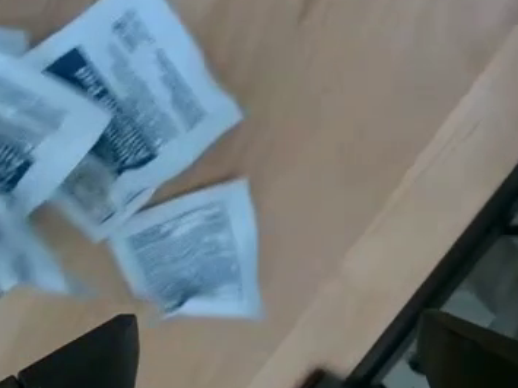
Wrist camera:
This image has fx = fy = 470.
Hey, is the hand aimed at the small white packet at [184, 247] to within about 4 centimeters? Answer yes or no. yes
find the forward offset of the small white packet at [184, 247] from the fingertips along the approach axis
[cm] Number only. 4.7
